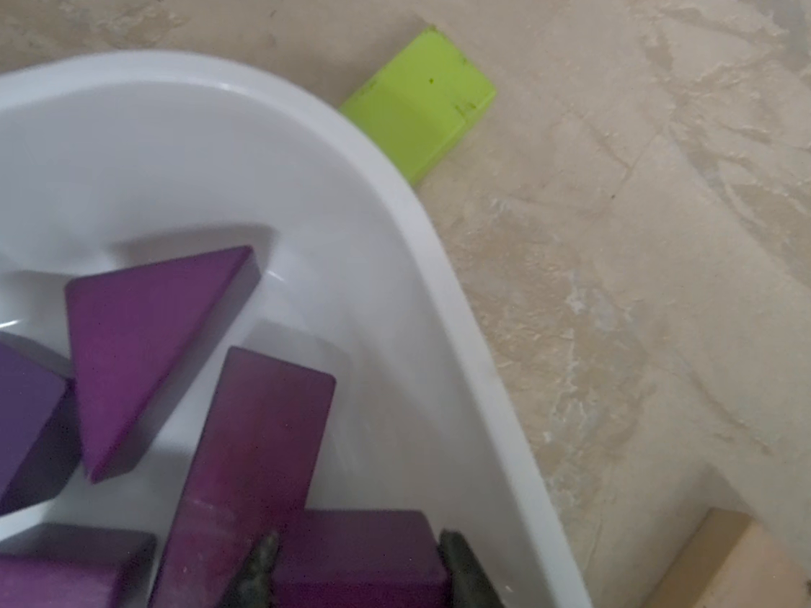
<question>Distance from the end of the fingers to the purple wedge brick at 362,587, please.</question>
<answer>Around 0.8 inches, I'd say.</answer>
